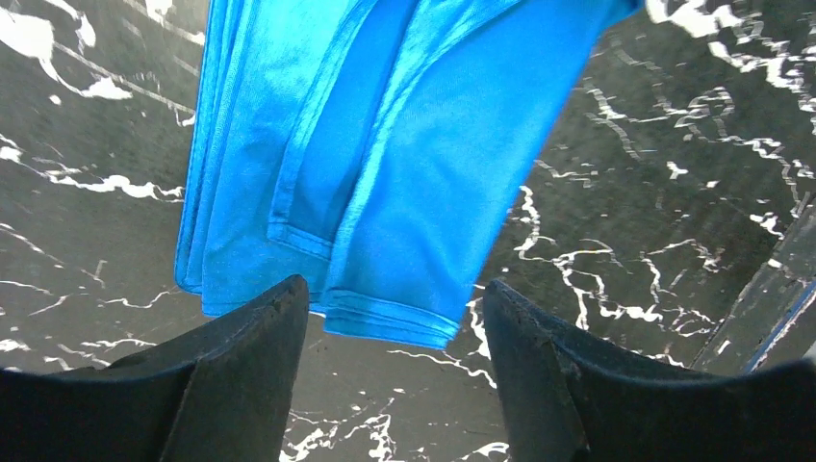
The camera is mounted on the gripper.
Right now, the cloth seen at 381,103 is 8.3 centimeters from the gripper tips.
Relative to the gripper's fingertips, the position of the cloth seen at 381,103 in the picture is higher.
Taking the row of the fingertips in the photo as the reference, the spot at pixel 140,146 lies above it.
